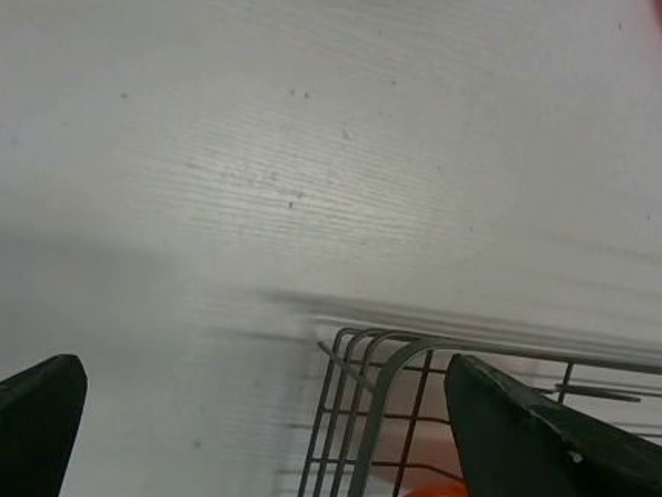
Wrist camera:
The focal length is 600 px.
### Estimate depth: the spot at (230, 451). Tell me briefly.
Its depth is about 33.0 centimetres.

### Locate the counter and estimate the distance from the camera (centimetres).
(97, 156), 28.6 centimetres

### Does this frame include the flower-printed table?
No.

